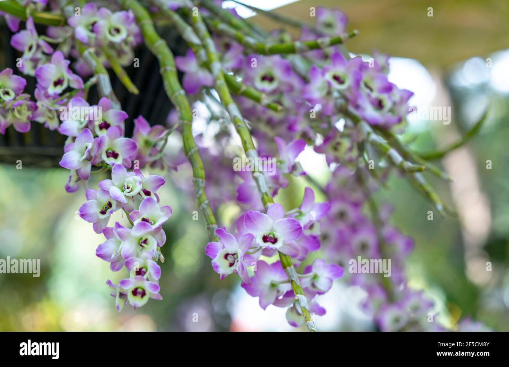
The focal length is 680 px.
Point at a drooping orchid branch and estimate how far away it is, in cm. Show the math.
Pixel: (249, 151)
Edges: (198, 11), (315, 329)
Size in pixels = √((315 − 198)² + (329 − 11)²) = 339 px
Actual size ≈ 36.0 cm
Distance = focal length × actual size / size in pixels = 680 × 36.0 / 339 = 72.2 cm
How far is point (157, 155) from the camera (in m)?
0.814
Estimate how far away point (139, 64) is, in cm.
94.7
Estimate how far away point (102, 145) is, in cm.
69.1
